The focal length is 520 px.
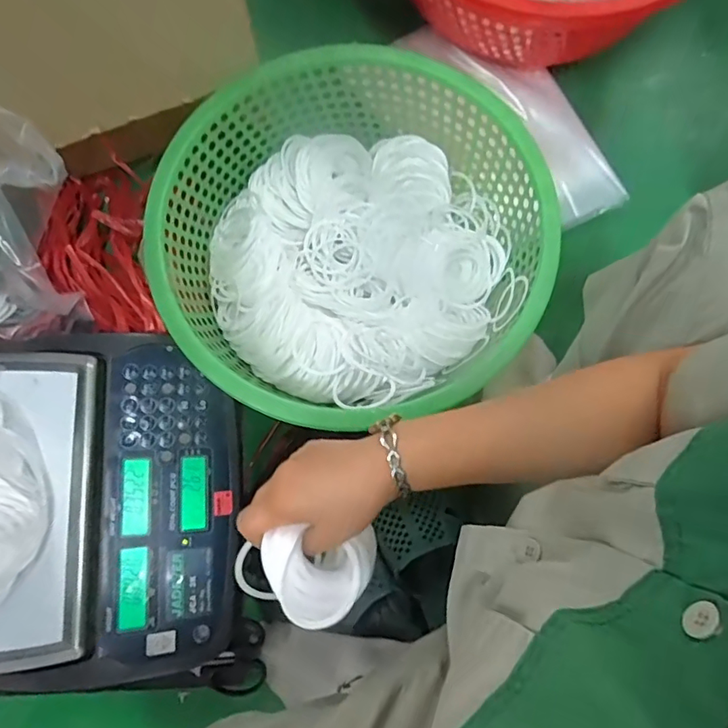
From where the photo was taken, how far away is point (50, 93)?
52.6 centimetres

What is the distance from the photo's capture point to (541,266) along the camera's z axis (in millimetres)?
541

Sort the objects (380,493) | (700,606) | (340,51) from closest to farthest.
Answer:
(700,606) < (380,493) < (340,51)

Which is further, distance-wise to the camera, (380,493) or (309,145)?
(309,145)

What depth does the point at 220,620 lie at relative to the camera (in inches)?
21.00

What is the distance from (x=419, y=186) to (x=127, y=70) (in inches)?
13.63

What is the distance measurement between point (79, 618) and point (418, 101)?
0.66 metres

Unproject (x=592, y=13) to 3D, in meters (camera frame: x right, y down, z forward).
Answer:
(0.258, -0.395, 0.584)

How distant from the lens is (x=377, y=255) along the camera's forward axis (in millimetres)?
652

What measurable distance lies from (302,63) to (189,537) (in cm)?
53.2

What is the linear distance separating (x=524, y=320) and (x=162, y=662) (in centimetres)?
49.1

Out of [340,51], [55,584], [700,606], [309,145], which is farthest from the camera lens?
[309,145]

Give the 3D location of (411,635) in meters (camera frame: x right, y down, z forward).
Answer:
(0.052, 0.295, 0.562)

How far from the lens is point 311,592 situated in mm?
362

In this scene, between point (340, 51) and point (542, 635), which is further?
point (340, 51)

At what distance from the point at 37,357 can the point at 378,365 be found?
35.2cm

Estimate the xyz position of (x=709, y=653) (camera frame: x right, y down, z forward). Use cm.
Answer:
(12.6, 10.6, 19.0)

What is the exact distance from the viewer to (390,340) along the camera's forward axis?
593 mm

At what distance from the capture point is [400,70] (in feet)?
1.95

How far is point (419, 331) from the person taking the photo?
0.59 meters

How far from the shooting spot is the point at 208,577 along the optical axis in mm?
531

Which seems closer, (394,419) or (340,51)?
(394,419)

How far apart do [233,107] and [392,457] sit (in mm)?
472
